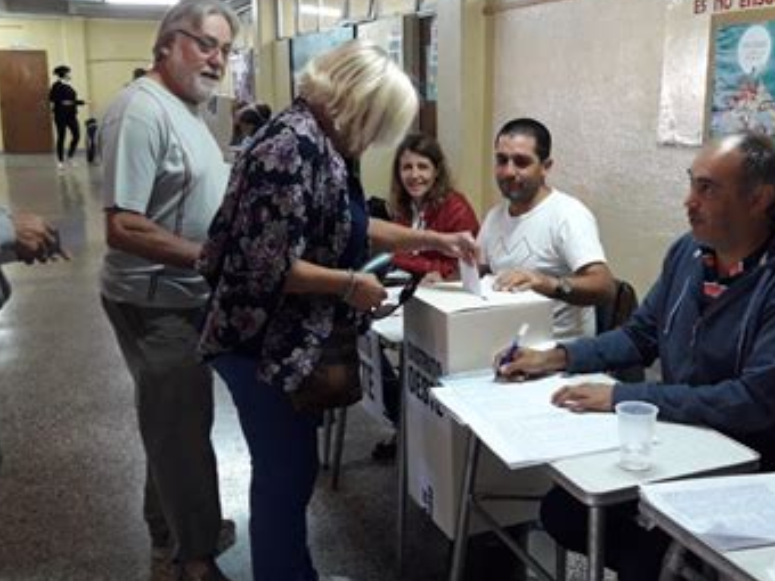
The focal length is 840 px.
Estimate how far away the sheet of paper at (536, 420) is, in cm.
168.2
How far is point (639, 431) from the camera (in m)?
1.474
